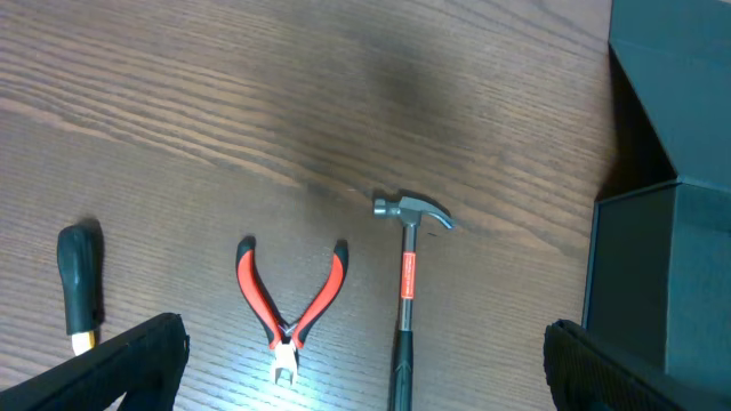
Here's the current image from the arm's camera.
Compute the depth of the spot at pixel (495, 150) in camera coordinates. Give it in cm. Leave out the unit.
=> 32.4
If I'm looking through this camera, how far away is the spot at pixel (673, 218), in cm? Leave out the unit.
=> 24.3
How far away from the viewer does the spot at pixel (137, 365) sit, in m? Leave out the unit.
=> 0.076
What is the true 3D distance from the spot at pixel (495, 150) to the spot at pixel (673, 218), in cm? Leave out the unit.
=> 13.5
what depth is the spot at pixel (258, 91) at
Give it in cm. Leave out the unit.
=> 31.4
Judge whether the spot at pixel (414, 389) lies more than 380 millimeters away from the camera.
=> no
